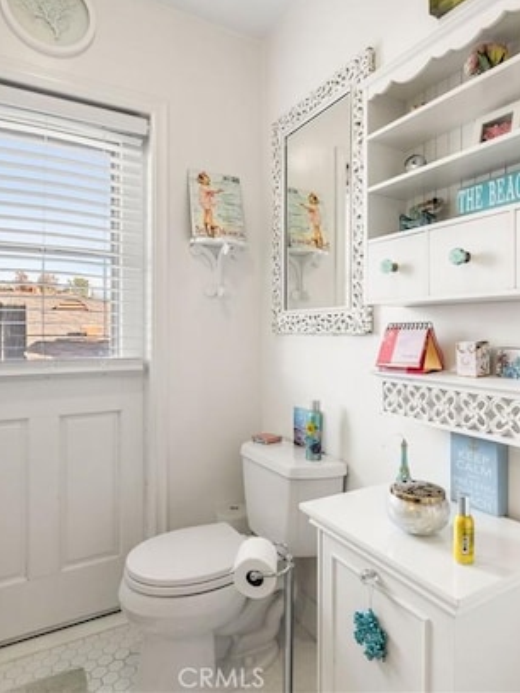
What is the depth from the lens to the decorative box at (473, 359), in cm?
105.3
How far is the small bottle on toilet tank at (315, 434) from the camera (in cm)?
160.3
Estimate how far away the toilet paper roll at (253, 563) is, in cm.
96.4
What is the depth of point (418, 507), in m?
0.976
